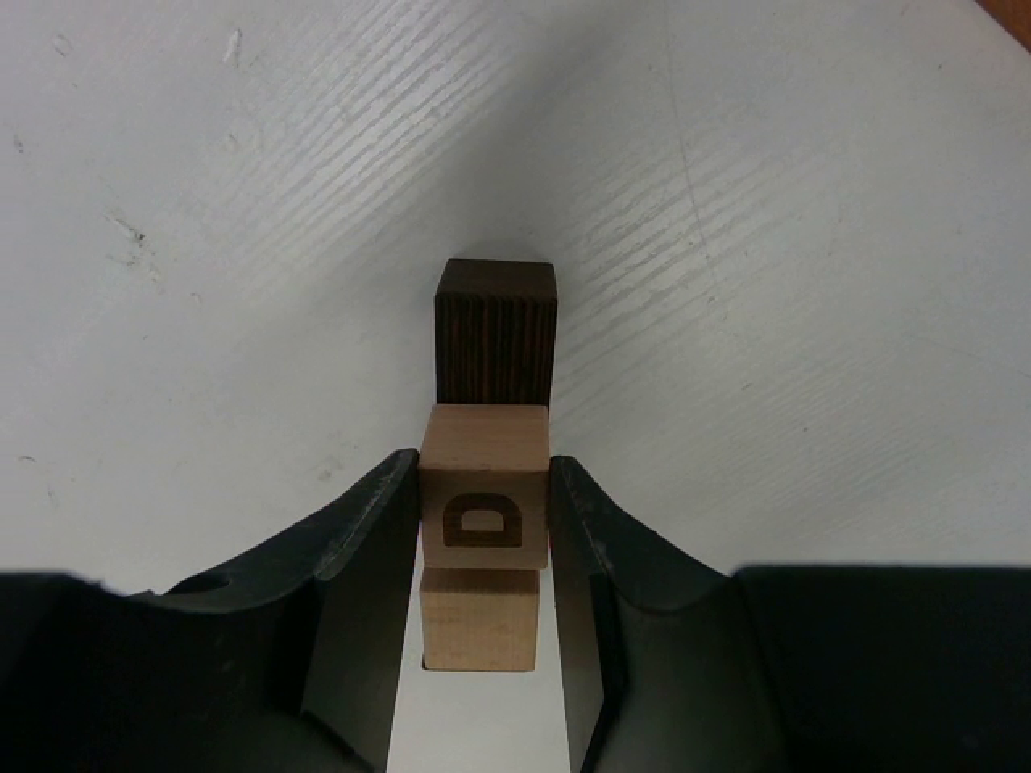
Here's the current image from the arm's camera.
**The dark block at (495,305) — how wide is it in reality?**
approximately 0.029 meters

